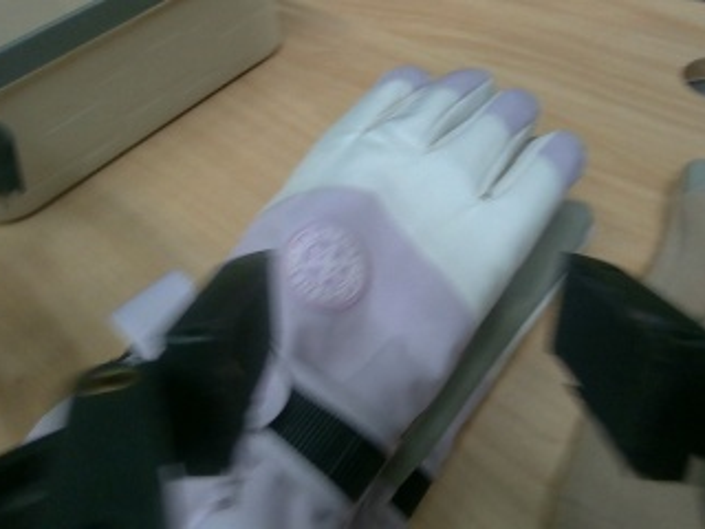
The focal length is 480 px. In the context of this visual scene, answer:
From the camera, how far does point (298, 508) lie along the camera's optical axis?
120 mm

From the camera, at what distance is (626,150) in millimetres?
262

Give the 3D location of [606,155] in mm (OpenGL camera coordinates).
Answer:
(142, 61, -262)

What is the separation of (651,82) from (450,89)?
17.6cm

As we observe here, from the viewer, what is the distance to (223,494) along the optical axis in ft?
0.36

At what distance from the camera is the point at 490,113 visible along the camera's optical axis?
0.19 meters

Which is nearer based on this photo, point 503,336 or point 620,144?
point 503,336

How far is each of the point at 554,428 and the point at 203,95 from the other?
30.5 cm

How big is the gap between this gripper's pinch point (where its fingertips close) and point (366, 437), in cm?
4.0

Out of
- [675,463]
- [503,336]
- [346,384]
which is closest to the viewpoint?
[675,463]

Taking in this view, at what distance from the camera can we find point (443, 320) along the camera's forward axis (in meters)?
0.14

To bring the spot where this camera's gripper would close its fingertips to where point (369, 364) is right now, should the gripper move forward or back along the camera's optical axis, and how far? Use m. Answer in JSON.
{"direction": "forward", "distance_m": 0.027}

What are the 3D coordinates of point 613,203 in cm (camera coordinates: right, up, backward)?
(13.5, 3.1, -24.2)

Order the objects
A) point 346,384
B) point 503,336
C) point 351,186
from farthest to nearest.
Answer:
point 503,336 → point 351,186 → point 346,384

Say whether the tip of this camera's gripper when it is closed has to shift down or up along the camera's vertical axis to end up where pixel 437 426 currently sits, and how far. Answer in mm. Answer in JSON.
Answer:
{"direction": "down", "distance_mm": 52}

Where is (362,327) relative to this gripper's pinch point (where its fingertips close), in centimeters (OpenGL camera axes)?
(-0.9, -1.1, -3.4)

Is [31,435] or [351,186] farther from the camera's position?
[31,435]

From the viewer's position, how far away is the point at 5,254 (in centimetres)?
28.1

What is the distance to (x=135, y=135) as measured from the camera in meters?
0.32

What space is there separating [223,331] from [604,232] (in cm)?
21.8

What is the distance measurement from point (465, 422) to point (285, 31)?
0.34 meters

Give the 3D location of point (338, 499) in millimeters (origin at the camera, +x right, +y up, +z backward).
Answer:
(-3, -59, -119)

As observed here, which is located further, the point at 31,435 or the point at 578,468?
the point at 31,435

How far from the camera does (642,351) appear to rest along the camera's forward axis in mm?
68

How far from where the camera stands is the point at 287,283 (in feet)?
0.49

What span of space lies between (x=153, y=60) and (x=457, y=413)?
0.27 metres

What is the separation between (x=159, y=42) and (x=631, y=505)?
338mm
